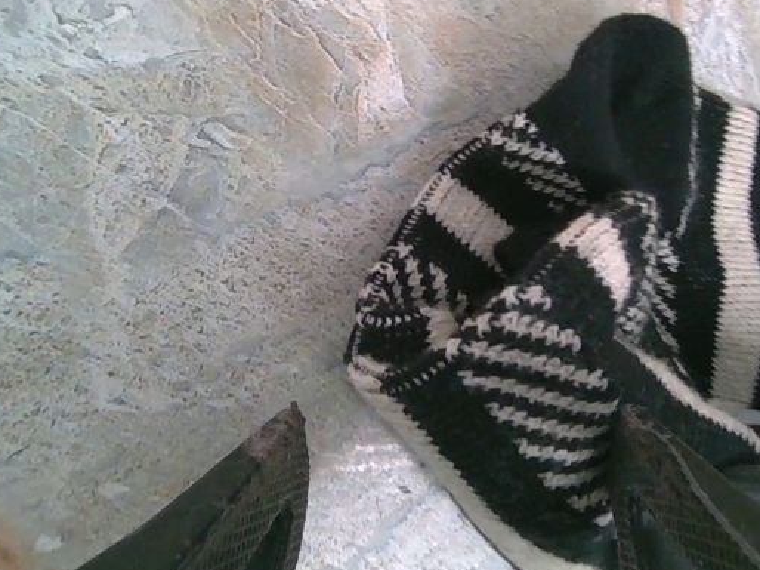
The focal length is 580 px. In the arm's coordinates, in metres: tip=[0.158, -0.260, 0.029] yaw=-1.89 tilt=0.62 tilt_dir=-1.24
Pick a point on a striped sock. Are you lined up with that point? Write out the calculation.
Striped sock: at (601, 282)
Spot straight below the gripper: (458, 439)
Gap right in the picture ≈ 0.020 m
Gap up in the picture ≈ 0.027 m
Picture right, in the arm's axes = (cos(yaw), sin(yaw)) = (cos(-1.89), sin(-1.89)) = (-0.314, -0.949)
Picture up, in the arm's axes = (-sin(yaw), cos(yaw)) = (0.949, -0.314)
Move = gap right × picture right + gap up × picture up = 0.020 × (-0.314, -0.949) + 0.027 × (0.949, -0.314) = (0.019, -0.027) m
Target = tip + move = (0.158, -0.260) + (0.019, -0.027) = (0.177, -0.287) m
Distance to move = √(0.019² + (-0.027)²) = 0.033 m
Lined up (within 0.02 m)? 0.033 ≥ 0.02, so no
